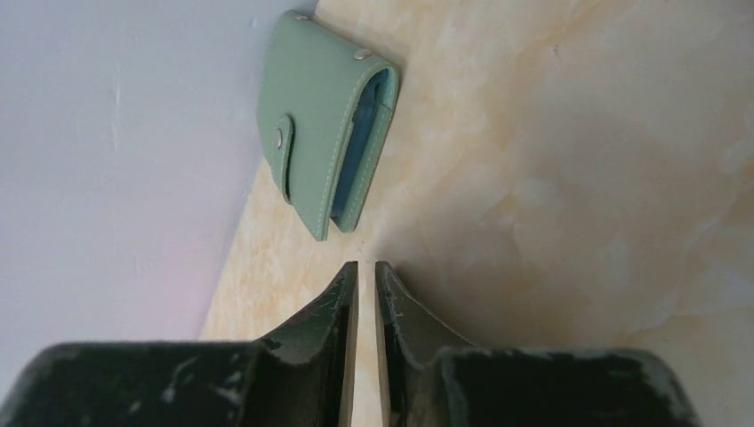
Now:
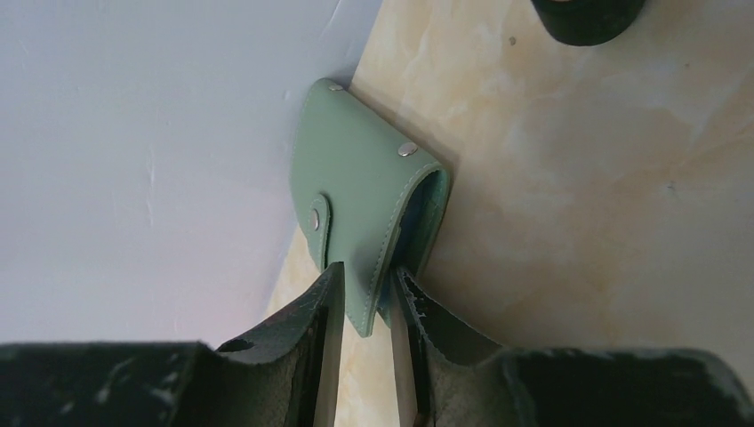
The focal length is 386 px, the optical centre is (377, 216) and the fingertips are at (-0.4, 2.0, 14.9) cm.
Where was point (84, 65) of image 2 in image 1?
out of view
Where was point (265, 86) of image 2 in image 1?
[233, 12]
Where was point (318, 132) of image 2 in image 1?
[282, 56]
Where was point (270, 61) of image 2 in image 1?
out of view
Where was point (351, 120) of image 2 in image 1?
[312, 40]
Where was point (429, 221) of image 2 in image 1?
[380, 123]
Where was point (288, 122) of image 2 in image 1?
[255, 52]
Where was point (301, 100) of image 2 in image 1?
[269, 32]
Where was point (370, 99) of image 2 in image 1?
[331, 25]
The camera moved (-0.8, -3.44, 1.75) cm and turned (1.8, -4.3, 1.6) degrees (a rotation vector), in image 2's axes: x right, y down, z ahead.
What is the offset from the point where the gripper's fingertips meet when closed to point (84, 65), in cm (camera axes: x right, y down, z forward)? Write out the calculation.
Match in image 1: out of view, so can't triangulate
Estimated depth ≈ 15.1 cm
Right of the camera ≈ -11.7 cm
Down from the camera ≈ -6.0 cm
From the fingertips = (right, down, depth) − fingertips = (-11.7, -6.0, 15.1) − (-0.4, 2.0, 14.9) = (-11.3, -8.0, 0.2) cm
Between the fingers? no
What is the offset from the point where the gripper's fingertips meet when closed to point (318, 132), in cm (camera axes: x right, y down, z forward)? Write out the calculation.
Match in image 1: (282, 56)
Lens distortion: small
Without the rotation = (282, 56) rotated by (-1.8, 4.3, -1.6) degrees = (309, 75)
Shift in y = 75 − 132 = -57 px
Pixels from centre = 75 − 216 = -141 px
Depth = (focal length × move down − pixels from centre × move ahead) ÷ shift = (386 × (-3.44) − (-141) × 1.75) ÷ (-57) = (-1327.84 − (-246.75)) ÷ (-57) = -1081.09 ÷ (-57) = 19.0 cm
Right of the camera = (x − centre x) × depth ÷ focal length = (318 − 377) × 19.0 ÷ 386 = -2.9 cm
Down from the camera = (y − centre y) × depth ÷ focal length = (132 − 216) × 19.0 ÷ 386 = -4.1 cm
From the fingertips = (right, down, depth) − fingertips = (-2.9, -4.1, 19.0) − (-0.4, 2.0, 14.9) = (-2.5, -6.1, 4.1) cm
Between the fingers? no
